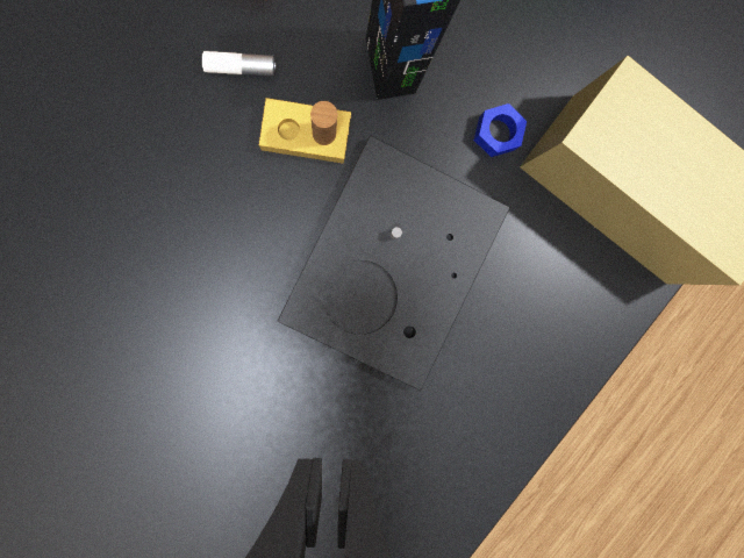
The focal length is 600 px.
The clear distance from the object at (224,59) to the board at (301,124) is 19 millimetres.
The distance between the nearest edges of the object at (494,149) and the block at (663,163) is 11 millimetres.
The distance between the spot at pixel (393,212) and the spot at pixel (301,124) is 90 millimetres.
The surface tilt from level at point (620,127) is 0 deg.
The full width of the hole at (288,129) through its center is 16 millimetres.
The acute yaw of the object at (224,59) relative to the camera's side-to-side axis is 2 deg.
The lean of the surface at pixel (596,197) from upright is 0 deg.
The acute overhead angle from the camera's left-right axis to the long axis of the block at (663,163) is 37 deg.
